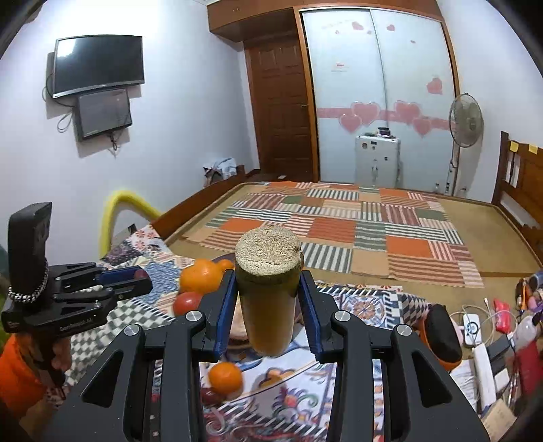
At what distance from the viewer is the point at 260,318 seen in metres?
0.114

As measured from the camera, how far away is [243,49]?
2142 mm

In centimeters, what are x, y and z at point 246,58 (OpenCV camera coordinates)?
(-25.1, -228.5, 220.2)

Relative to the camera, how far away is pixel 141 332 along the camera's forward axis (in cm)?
6.5

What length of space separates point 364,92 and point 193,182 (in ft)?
5.994

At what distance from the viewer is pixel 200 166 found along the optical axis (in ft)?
6.397

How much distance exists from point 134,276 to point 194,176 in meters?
1.849

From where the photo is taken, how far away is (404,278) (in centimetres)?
50.5

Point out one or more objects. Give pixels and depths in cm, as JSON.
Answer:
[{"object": "dark red fruit", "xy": [210, 396], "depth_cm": 15.5}, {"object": "thick yellow-green stalk", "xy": [268, 306], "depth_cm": 10.6}, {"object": "small orange", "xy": [225, 377], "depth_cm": 16.4}]

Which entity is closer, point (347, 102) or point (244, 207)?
point (244, 207)

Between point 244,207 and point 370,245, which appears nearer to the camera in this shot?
point 370,245

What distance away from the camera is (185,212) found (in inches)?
38.88

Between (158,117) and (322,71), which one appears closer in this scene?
(158,117)

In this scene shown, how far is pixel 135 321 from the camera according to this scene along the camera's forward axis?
0.268 meters

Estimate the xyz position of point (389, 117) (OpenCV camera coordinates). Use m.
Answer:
(1.147, -1.001, 1.501)

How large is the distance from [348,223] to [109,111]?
149.9 cm

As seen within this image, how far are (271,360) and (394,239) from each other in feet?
2.221

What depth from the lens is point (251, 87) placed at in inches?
94.75
